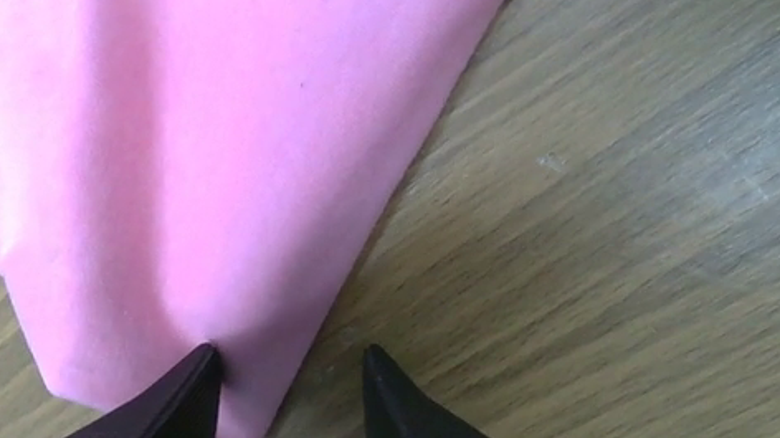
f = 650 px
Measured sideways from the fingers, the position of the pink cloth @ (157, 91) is three centimetres to the left.
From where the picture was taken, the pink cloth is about fifteen centimetres away.
